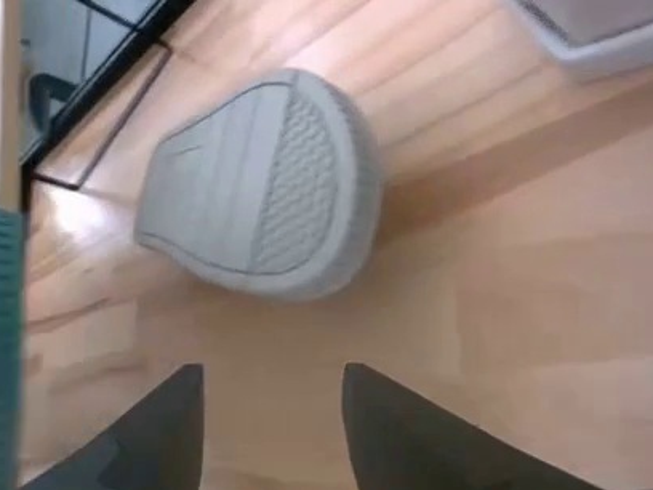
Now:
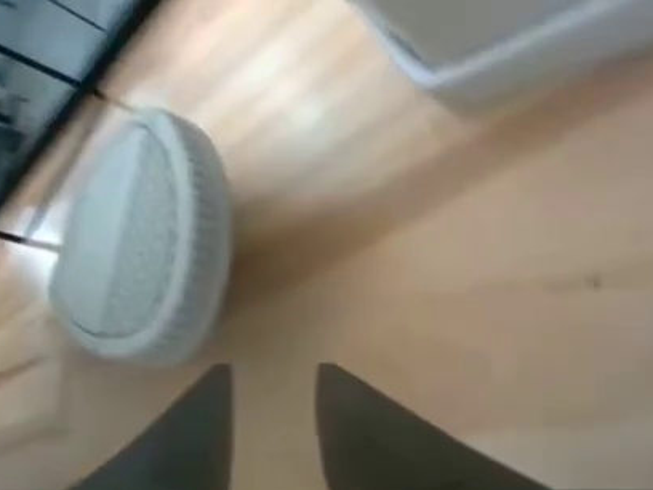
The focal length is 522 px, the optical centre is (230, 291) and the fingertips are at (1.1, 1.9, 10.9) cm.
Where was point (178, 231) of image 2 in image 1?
[338, 181]
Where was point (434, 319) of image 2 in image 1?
[559, 262]
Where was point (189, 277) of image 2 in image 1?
[351, 221]
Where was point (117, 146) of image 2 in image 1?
[246, 102]
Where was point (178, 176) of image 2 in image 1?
[335, 133]
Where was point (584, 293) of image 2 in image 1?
out of view
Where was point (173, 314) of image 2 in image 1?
[337, 253]
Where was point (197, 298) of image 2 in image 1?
[356, 240]
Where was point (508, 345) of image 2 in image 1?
[629, 286]
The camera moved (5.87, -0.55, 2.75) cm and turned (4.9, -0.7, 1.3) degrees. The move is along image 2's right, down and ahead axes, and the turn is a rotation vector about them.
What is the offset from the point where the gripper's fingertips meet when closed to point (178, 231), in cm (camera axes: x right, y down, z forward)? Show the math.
Match in image 1: (338, 181)
Lens distortion: small
Corrected for the turn = (338, 181) rotated by (-4.9, 0.7, -1.3) degrees = (341, 224)
Shift in x = 341 - 178 = 163 px
Pixels from centre = 341 - 230 = 111 px
Depth = (focal length · move right - pixels from centre · move ahead) / shift = (522 · 5.87 - 111 · 2.75) / 163 = (3064.14 - 305.25) / 163 = 2758.89 / 163 = 16.9 cm
Right of the camera = (x - centre x) · depth / focal length = (178 - 230) · 16.9 / 522 = -1.7 cm
Down from the camera = (y - centre y) · depth / focal length = (231 - 291) · 16.9 / 522 = -1.9 cm
Offset = (right, down, depth) - fingertips = (-1.7, -1.9, 16.9) - (1.1, 1.9, 10.9) = (-2.8, -3.8, 6.0) cm
Between the fingers? no
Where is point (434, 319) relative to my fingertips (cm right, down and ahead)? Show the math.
Match in image 1: (559, 262)
Lens distortion: small
Corrected for the turn = (559, 262) rotated by (-4.9, 0.7, -1.3) degrees = (567, 299)
Shift in x = 567 - 434 = 133 px
Pixels from centre = 567 - 230 = 337 px
Depth = (focal length · move right - pixels from centre · move ahead) / shift = (522 · 5.87 - 337 · 2.75) / 133 = (3064.14 - 926.75) / 133 = 2137.39 / 133 = 16.1 cm
Right of the camera = (x - centre x) · depth / focal length = (434 - 230) · 16.1 / 522 = 6.3 cm
Down from the camera = (y - centre y) · depth / focal length = (319 - 291) · 16.1 / 522 = 0.9 cm
Offset = (right, down, depth) - fingertips = (6.3, 0.9, 16.1) - (1.1, 1.9, 10.9) = (5.2, -1.0, 5.2) cm
Between the fingers? no
